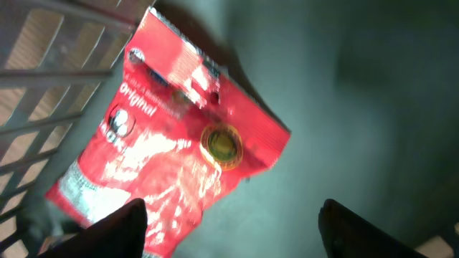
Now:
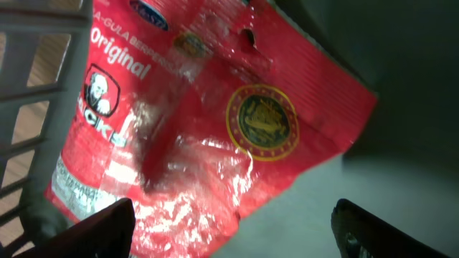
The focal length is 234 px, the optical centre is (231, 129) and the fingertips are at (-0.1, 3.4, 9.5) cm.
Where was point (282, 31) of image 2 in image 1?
[236, 93]
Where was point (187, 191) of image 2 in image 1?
[170, 186]
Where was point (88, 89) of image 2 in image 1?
[112, 119]
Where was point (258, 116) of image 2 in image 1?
[219, 142]
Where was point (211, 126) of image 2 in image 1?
[190, 145]
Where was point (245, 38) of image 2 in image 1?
[214, 96]
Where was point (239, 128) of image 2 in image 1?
[208, 148]
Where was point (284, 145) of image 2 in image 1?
[233, 160]
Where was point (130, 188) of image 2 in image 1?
[129, 186]
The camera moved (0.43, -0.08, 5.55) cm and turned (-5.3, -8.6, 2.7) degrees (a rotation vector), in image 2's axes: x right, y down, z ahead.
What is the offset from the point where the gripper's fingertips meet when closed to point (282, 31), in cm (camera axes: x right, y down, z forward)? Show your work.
In image 1: (236, 93)
Lens distortion: small
Corrected for the turn = (236, 93) rotated by (5.3, 8.6, -2.7) degrees = (270, 69)
Disparity in y = 69 - 31 = 38 px
Pixels from centre = 69 - 129 = -60 px
Depth = (focal length · move down - pixels from centre · move ahead) / disparity = (234 · (-0.08) - (-60) · 5.55) / 38 = (-18.72 - (-333)) / 38 = 314.28 / 38 = 8.3 cm
Right of the camera = (x - centre x) · depth / focal length = (282 - 231) · 8.3 / 234 = 1.8 cm
Down from the camera = (y - centre y) · depth / focal length = (31 - 129) · 8.3 / 234 = -3.5 cm
Offset = (right, down, depth) - fingertips = (1.8, -3.5, 8.3) - (-0.1, 3.4, 9.5) = (1.9, -6.9, -1.2) cm
Between the fingers? no
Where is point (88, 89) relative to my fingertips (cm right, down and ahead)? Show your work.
In image 1: (112, 119)
Lens distortion: small
Corrected for the turn = (112, 119) rotated by (5.3, 8.6, -2.7) degrees = (152, 103)
Disparity in x = 152 - 88 = 64 px
Pixels from centre = 152 - 231 = -79 px
Depth = (focal length · move right - pixels from centre · move ahead) / disparity = (234 · 0.43 - (-79) · 5.55) / 64 = (100.62 - (-438.45)) / 64 = 539.07 / 64 = 8.4 cm
Right of the camera = (x - centre x) · depth / focal length = (88 - 231) · 8.4 / 234 = -5.1 cm
Down from the camera = (y - centre y) · depth / focal length = (89 - 129) · 8.4 / 234 = -1.4 cm
Offset = (right, down, depth) - fingertips = (-5.1, -1.4, 8.4) - (-0.1, 3.4, 9.5) = (-5.0, -4.8, -1.1) cm
Between the fingers? no
